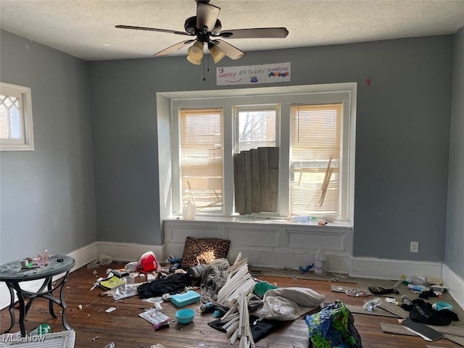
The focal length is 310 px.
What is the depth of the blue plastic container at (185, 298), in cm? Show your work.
Endpoints: (171, 302), (199, 294)
Real size ≈ 28.9 cm
Apparent size = √((199 - 171)² + (302 - 294)²) = 29 px
Depth = focal length · real size / apparent size = 310 · 28.9 / 29 = 308.9 cm
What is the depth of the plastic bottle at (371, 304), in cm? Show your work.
Endpoints: (378, 298), (365, 310)
Real size ≈ 16.9 cm
Apparent size = √((378 - 365)² + (310 - 298)²) = 18 px
Depth = focal length · real size / apparent size = 310 · 16.9 / 18 = 291.1 cm
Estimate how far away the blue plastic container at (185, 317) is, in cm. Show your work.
Endpoints: (175, 314), (195, 314)
Real size ≈ 17.3 cm
Apparent size = 195 - 175 = 20 px
Depth = focal length · real size / apparent size = 310 · 17.3 / 20 = 268.1 cm
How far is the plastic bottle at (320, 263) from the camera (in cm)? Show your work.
Endpoints: (320, 249), (320, 275)
Real size ≈ 30.8 cm
Apparent size = 275 - 249 = 26 px
Depth = focal length · real size / apparent size = 310 · 30.8 / 26 = 367.2 cm
